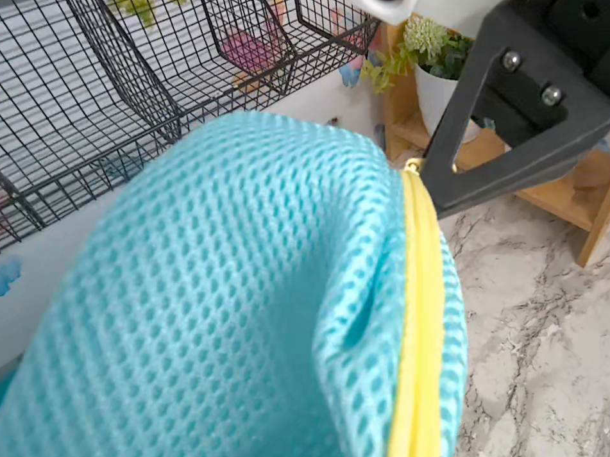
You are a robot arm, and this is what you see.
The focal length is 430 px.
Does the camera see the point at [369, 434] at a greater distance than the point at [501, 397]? no
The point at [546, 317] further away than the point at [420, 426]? yes
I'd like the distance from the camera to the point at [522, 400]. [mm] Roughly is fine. It's roughly 457 millimetres from the lens.
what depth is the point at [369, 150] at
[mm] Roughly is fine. Somewhere near 106 millimetres.
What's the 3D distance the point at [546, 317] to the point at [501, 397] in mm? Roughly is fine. They're about 122 millimetres apart.
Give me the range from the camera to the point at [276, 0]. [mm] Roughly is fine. About 524 millimetres from the camera.
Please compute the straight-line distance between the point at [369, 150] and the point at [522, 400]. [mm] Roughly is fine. Roughly 467 millimetres in a straight line.
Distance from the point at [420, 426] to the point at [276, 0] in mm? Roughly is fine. About 539 millimetres, straight-line.
